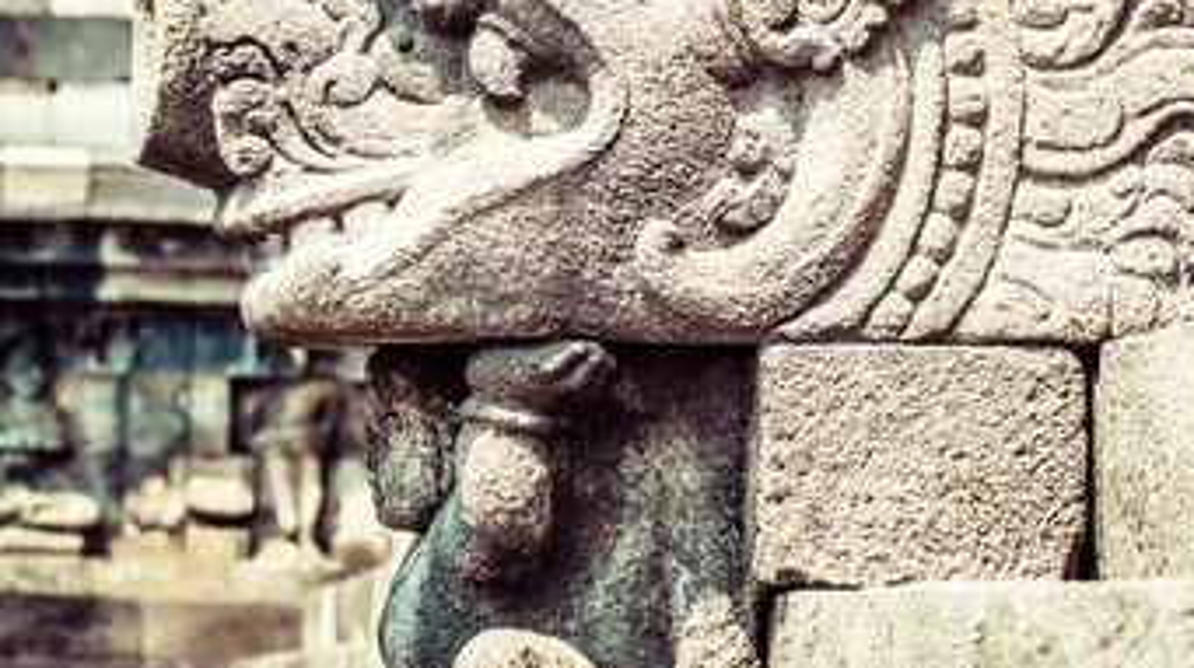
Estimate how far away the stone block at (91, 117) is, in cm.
1305.5
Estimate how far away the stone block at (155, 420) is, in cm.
1250.0
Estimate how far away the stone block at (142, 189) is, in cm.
1242.6
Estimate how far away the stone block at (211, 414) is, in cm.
1248.4
